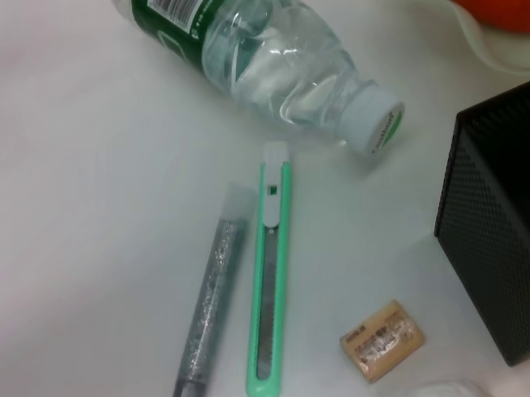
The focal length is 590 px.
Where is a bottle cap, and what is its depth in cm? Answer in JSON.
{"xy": [373, 117], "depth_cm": 27.1}
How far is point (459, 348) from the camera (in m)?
0.27
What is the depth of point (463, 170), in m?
0.20
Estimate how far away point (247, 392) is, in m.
0.26
